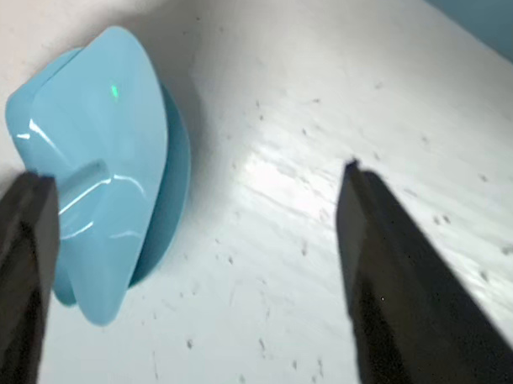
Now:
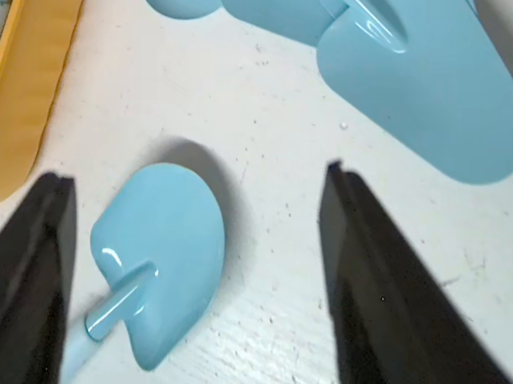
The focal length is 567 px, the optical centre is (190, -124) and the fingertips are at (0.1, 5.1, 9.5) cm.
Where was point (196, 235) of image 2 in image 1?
[145, 135]
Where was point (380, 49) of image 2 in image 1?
out of view
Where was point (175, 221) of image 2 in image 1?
[117, 111]
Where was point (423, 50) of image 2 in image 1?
out of view
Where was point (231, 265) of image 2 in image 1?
[206, 171]
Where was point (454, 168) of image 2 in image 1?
out of view
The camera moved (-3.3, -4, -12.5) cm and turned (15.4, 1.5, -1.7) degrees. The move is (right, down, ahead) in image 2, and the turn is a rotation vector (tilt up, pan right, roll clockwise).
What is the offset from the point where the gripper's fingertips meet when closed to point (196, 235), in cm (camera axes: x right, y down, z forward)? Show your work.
Same point in image 1: (145, 135)
Lens distortion: small, but non-square pixels can throw off triangulation
Estimated depth ~ 28.6 cm
Right of the camera ~ 0.3 cm
Down from the camera ~ 16.9 cm
Offset = (right, down, depth) - fingertips = (0.3, 16.9, 28.6) - (0.1, 5.1, 9.5) = (0.2, 11.8, 19.1) cm
Between the fingers? no
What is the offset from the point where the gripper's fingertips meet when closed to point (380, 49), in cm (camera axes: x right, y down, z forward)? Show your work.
Same point in image 1: out of view, so can't triangulate
Estimated depth ~ 26.5 cm
Right of the camera ~ 8.9 cm
Down from the camera ~ 7.6 cm
Offset = (right, down, depth) - fingertips = (8.9, 7.6, 26.5) - (0.1, 5.1, 9.5) = (8.8, 2.5, 17.0) cm
Between the fingers? no
